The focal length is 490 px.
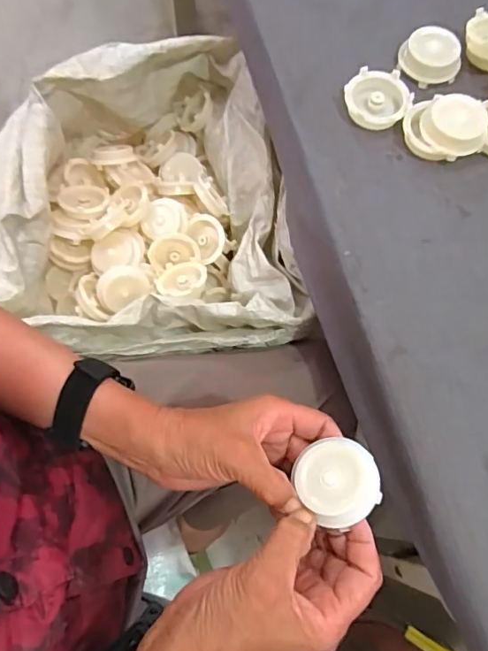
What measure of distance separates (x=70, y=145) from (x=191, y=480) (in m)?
0.527

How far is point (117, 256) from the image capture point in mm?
573

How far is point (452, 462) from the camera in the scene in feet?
1.165

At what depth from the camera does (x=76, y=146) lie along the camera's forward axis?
688 millimetres

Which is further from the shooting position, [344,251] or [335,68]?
[335,68]

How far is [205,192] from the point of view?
1.982 ft

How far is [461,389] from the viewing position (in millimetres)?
373

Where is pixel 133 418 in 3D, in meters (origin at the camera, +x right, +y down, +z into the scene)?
(-0.073, 0.065, 0.326)

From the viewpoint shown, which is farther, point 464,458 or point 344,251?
point 344,251

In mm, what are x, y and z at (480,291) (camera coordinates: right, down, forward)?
(194, -24, 403)

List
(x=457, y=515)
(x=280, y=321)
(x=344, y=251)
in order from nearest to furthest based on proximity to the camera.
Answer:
(x=457, y=515)
(x=344, y=251)
(x=280, y=321)

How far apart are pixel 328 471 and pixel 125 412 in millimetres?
141

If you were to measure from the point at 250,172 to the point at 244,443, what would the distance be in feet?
1.302

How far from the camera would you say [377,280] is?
410mm

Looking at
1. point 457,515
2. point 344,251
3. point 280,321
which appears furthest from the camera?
point 280,321

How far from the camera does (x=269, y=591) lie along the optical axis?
264 mm

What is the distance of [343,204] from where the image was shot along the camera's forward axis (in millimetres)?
435

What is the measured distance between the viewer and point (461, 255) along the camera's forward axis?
417 mm

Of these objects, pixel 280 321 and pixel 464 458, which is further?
pixel 280 321

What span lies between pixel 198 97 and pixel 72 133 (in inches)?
6.87

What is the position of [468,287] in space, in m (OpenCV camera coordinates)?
(0.184, -0.027, 0.405)

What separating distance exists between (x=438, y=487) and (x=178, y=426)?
0.197m

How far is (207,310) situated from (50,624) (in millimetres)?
300
